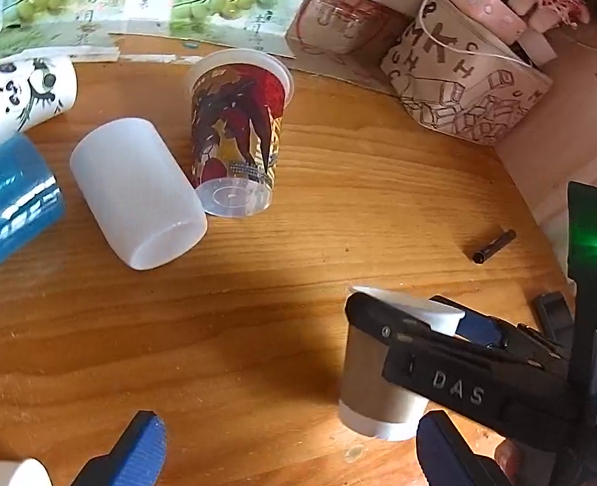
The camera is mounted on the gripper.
Could you estimate how far pixel (x=486, y=236) is from the camera? A rough figure will do. Reply in plain English.
Roughly 0.43 m.
Pixel (x=596, y=420) — depth? A rough figure will do. Reply in plain English.
About 0.10 m from the camera.
what is distance between pixel (x=486, y=236) and pixel (x=564, y=119)
A rough figure will do. Reply in plain English.
Looks like 0.25 m.
